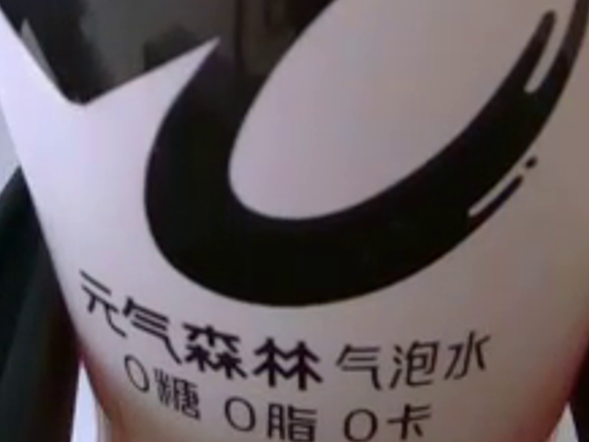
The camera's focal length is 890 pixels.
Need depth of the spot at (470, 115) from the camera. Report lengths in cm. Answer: 6.2
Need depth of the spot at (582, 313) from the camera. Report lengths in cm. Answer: 8.3
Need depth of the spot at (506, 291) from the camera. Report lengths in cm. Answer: 7.4
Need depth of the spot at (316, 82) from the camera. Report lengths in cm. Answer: 6.0
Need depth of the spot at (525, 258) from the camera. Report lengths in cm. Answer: 7.3
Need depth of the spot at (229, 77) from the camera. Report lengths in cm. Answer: 6.0
